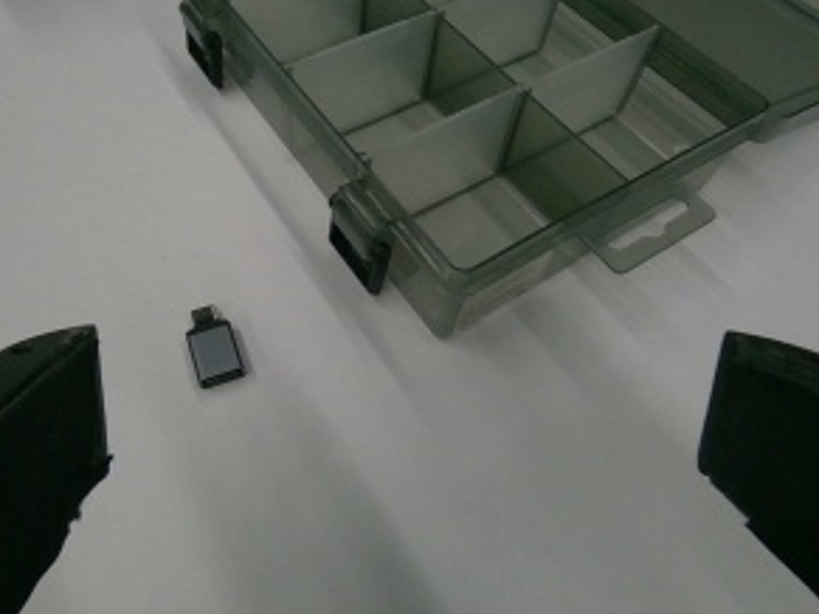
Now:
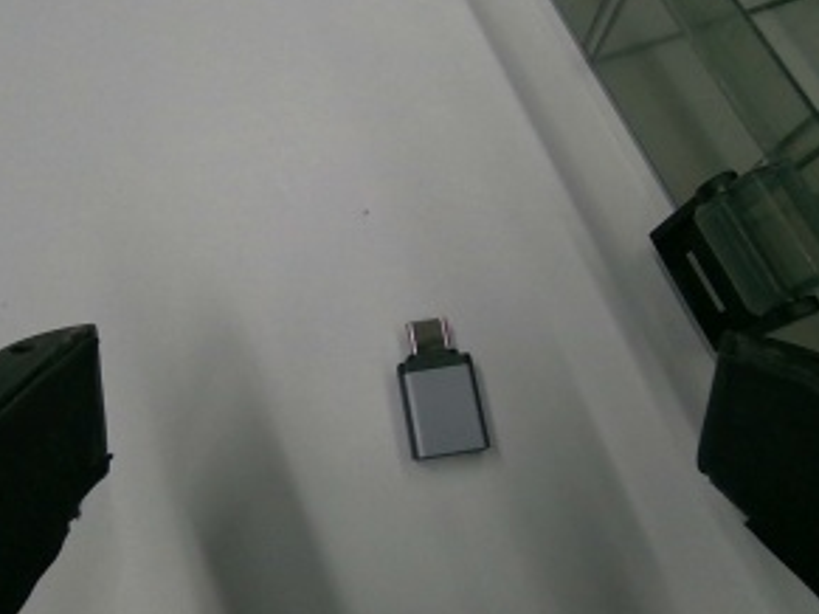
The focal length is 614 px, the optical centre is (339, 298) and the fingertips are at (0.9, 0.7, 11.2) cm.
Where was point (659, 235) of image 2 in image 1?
[332, 236]
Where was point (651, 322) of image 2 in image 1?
[339, 288]
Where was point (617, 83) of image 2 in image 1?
[306, 164]
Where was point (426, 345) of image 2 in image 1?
[202, 320]
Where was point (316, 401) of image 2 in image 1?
[137, 364]
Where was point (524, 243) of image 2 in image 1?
[261, 258]
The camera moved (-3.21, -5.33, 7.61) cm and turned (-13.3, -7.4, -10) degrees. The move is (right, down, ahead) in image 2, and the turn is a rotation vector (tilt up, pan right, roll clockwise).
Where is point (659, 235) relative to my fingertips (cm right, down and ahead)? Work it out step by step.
In image 1: (332, 236)
Lens distortion: small
With the camera's turn undone = (332, 236) rotated by (13.3, 7.4, 10) degrees = (438, 92)
Parallax in x = 438 - 659 = -221 px
Pixels from centre = 438 - 339 = 99 px
Depth = (focal length · move right - pixels from centre · move ahead) / parallax = (614 · (-3.21) - 99 · 7.61) / (-221) = (-1970.94 - 753.39) / (-221) = -2724.33 / (-221) = 12.3 cm
Right of the camera = (x - centre x) · depth / focal length = (659 - 339) · 12.3 / 614 = 6.4 cm
Down from the camera = (y - centre y) · depth / focal length = (235 - 298) · 12.3 / 614 = -1.3 cm
From the fingertips = (right, down, depth) - fingertips = (6.4, -1.3, 12.3) - (0.9, 0.7, 11.2) = (5.5, -2.0, 1.1) cm
Between the fingers? no
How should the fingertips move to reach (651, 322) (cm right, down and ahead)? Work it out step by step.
In image 1: (339, 288)
Lens distortion: small
With the camera's turn undone = (339, 288) rotated by (13.3, 7.4, 10) degrees = (435, 149)
Parallax in x = 435 - 651 = -216 px
Pixels from centre = 435 - 339 = 96 px
Depth = (focal length · move right - pixels from centre · move ahead) / parallax = (614 · (-3.21) - 96 · 7.61) / (-216) = (-1970.94 - 730.56) / (-216) = -2701.5 / (-216) = 12.5 cm
Right of the camera = (x - centre x) · depth / focal length = (651 - 339) · 12.5 / 614 = 6.4 cm
Down from the camera = (y - centre y) · depth / focal length = (322 - 298) · 12.5 / 614 = 0.5 cm
From the fingertips = (right, down, depth) - fingertips = (6.4, 0.5, 12.5) - (0.9, 0.7, 11.2) = (5.5, -0.2, 1.3) cm
Between the fingers? no
